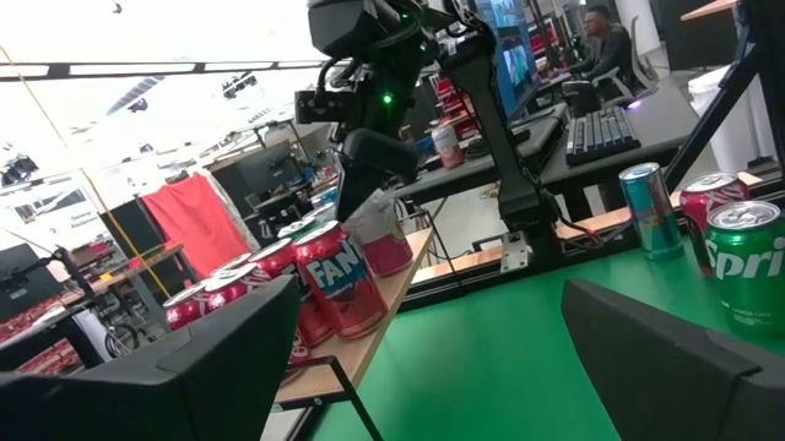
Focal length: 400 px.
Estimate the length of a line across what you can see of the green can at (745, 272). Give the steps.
True size ≈ 13.0 cm
Endpoints: (745, 201), (745, 330)
Apparent size = 330 - 201 = 129 px
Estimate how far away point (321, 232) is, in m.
0.418
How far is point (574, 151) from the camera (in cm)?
94.7
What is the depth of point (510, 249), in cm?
78.2
